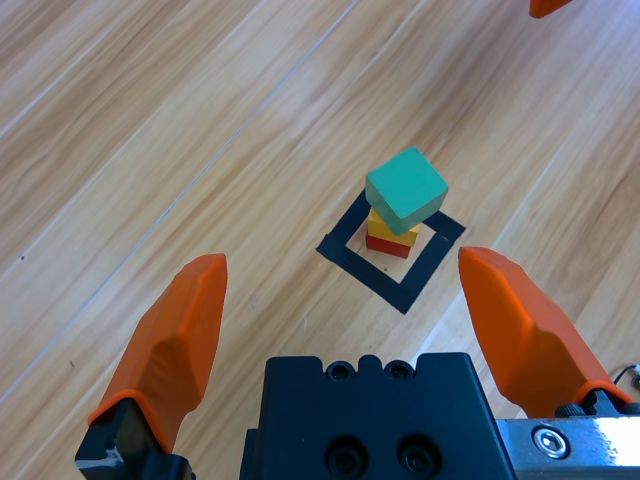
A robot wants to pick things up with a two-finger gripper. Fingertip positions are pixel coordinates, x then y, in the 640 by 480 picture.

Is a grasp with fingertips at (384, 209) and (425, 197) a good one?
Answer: No

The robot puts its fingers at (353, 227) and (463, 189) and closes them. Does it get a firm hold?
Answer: Yes

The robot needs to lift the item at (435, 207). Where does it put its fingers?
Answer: [[352, 216], [457, 190]]

